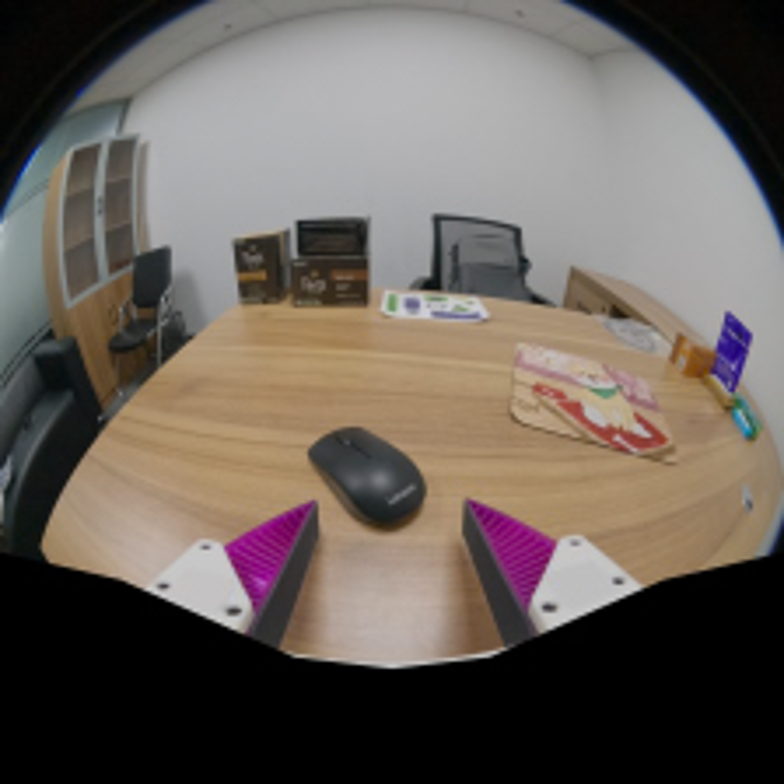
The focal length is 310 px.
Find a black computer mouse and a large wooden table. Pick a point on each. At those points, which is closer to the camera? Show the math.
Black computer mouse: at (365, 474), depth ≈ 22.0 cm
Large wooden table: at (246, 404), depth ≈ 32.2 cm
Comparison: 22.0 < 32.2
Closer to the camera: black computer mouse
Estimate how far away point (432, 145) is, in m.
1.234
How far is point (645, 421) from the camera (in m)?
0.307
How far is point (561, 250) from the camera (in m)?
1.496
